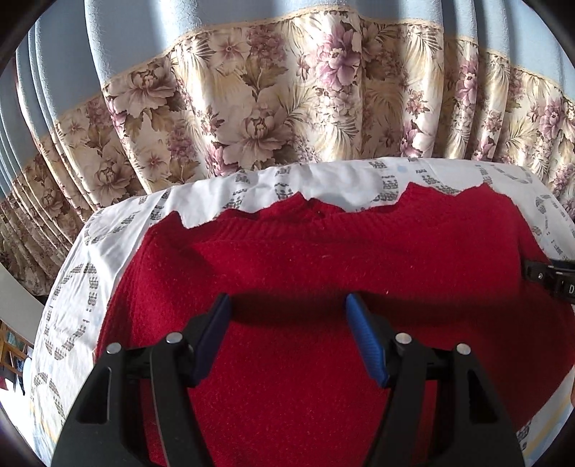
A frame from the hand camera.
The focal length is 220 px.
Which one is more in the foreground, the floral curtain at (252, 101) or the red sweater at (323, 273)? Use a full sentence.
Between the floral curtain at (252, 101) and the red sweater at (323, 273), the lens is nearest to the red sweater.
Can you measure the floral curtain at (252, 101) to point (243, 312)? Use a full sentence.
The direct distance between the floral curtain at (252, 101) and point (243, 312) works out to 405 millimeters.
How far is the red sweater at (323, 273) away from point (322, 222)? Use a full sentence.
The direct distance between the red sweater at (323, 273) and point (322, 222) works out to 58 millimeters.
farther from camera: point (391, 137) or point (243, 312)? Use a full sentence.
When point (391, 137) and point (243, 312) are compared by camera distance, the farther is point (391, 137).
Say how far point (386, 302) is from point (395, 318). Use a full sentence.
Between point (386, 302) and point (395, 318), the distance is 11 millimeters.
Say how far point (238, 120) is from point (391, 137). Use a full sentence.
Measured point to point, point (238, 120) and point (391, 137) are 367 millimeters apart.
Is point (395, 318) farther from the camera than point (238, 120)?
Nope
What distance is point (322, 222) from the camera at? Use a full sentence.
In this image, the depth of point (322, 222) is roughly 173 millimeters.
